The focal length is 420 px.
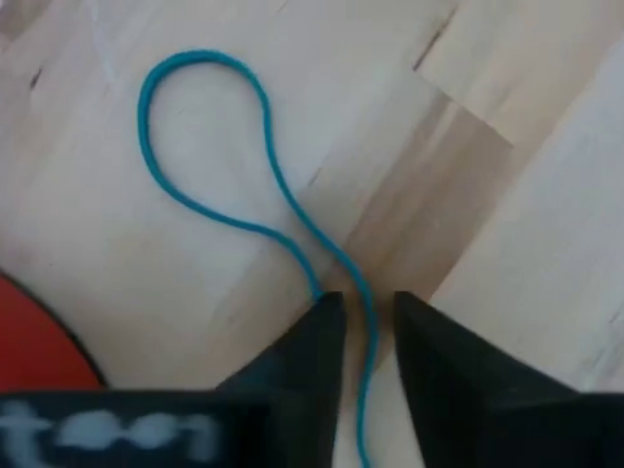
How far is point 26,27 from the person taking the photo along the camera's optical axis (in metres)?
0.104

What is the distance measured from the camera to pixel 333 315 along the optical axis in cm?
9.1

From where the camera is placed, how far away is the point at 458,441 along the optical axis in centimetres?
6.4

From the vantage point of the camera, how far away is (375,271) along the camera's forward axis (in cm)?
10.5

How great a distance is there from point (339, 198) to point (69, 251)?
0.068m

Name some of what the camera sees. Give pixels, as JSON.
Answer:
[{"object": "strand", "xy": [368, 303]}, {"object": "teal band", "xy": [207, 144]}]

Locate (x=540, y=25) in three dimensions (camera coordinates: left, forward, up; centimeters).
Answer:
(-5.7, 10.2, 5.2)

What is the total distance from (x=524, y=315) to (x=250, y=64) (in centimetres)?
9.3

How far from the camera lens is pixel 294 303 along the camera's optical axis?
0.106 meters

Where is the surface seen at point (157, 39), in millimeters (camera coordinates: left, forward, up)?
(37, 104, 47)

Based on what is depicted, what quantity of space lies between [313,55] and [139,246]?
64mm

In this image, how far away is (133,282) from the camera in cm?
10.6

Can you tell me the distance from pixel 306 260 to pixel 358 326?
0.021 meters

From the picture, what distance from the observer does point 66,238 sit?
10.6 centimetres

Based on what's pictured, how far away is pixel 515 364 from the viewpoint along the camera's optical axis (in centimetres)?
6.6
